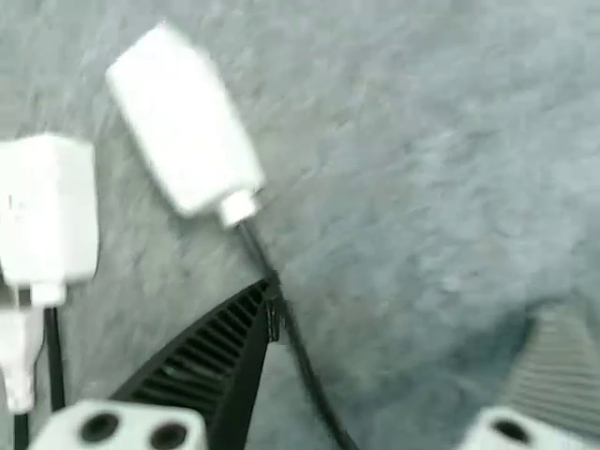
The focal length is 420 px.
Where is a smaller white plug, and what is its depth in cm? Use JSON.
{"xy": [22, 325], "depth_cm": 13.5}
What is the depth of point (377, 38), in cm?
10.0
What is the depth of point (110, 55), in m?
0.13
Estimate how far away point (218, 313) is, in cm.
10.8
